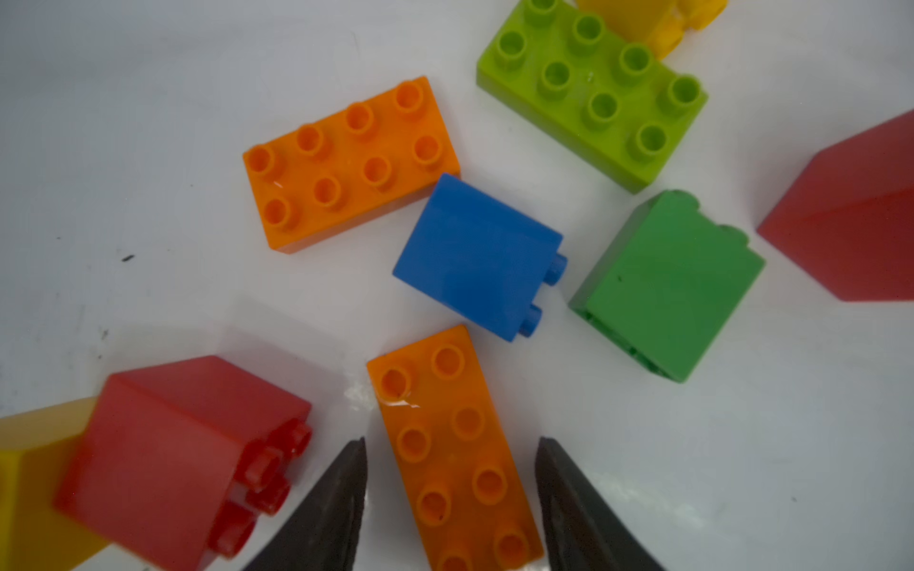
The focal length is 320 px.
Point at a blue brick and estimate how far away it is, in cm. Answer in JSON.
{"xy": [480, 254], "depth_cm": 8.7}
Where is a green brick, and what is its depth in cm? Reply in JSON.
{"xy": [588, 84], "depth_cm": 9.5}
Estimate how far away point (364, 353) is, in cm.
10.3
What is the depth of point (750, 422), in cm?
9.4
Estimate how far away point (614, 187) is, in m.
0.102
